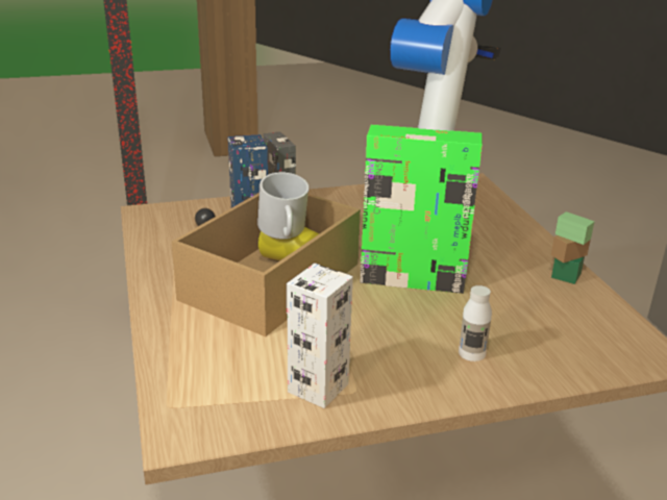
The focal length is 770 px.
Quick one: depth of the bottle located at (475, 325)?
(A) 2.5 feet (B) 4.0 feet
B
Quick one: depth of the block located at (568, 249)?
(A) 0.6 feet (B) 1.2 feet (C) 2.4 feet (D) 4.7 feet
D
Quick one: depth of the spot at pixel (461, 254)?
(A) 4.6 feet (B) 2.3 feet
A
Quick one: depth of the spot at pixel (456, 149)?
(A) 4.3 feet (B) 0.7 feet (C) 1.2 feet (D) 2.3 feet
A
